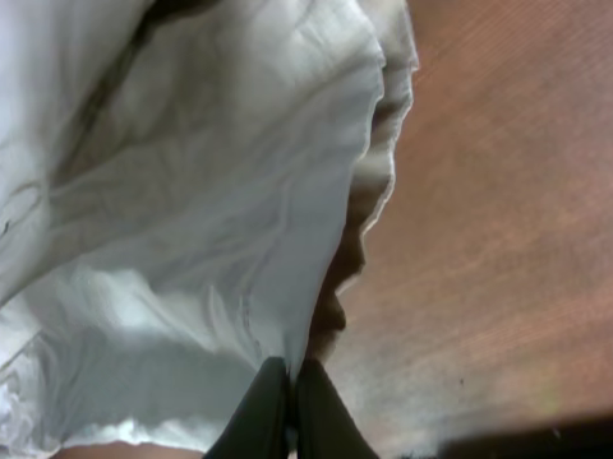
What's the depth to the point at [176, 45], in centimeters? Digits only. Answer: 26.8
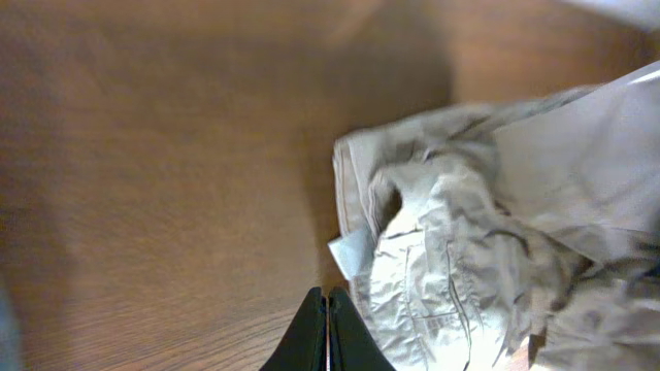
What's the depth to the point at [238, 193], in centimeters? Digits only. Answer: 26.3
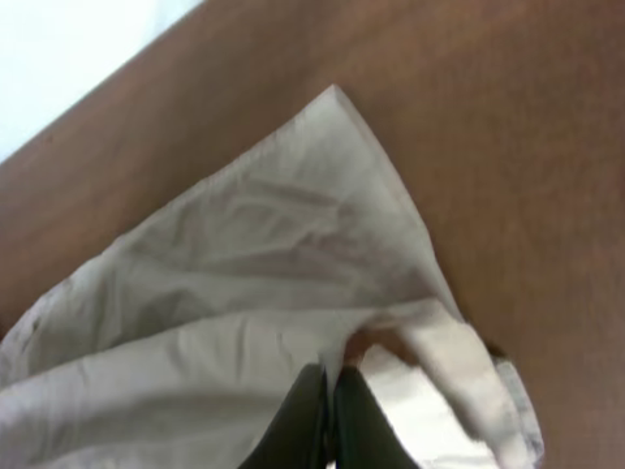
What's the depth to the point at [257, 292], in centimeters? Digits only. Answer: 30.1
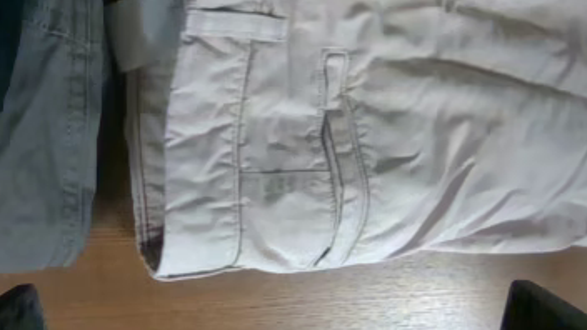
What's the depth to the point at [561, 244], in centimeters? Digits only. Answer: 36.4
